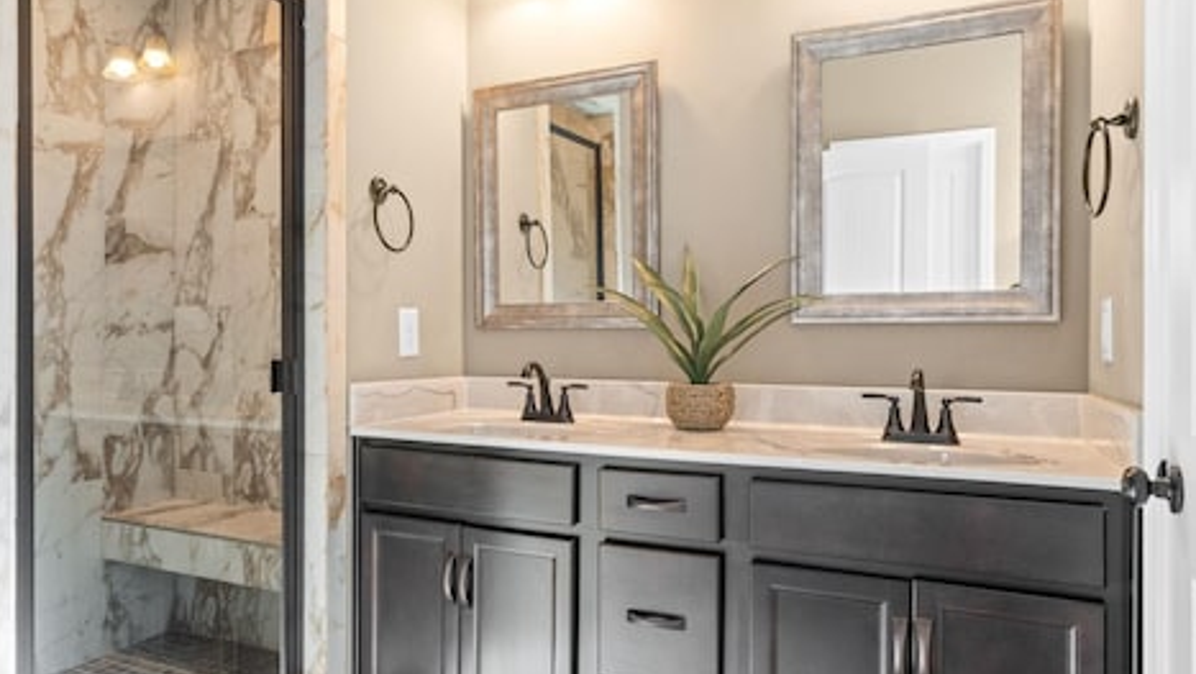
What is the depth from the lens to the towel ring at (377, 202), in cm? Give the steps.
Edges: (383, 177), (390, 253)
Physical size parallel to the image plane ≈ 20.4 cm
Size in pixels = √((390 - 383)² + (253 - 177)²) = 76 px
Focal length ≈ 830 px
Depth = focal length × physical size / size in pixels = 830 × 20.4 / 76 = 222.8 cm
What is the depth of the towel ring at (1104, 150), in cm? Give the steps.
Edges: (1138, 100), (1089, 214)
Physical size parallel to the image plane ≈ 24.2 cm
Size in pixels = √((1138 - 1089)² + (214 - 100)²) = 124 px
Depth = focal length × physical size / size in pixels = 830 × 24.2 / 124 = 162.0 cm
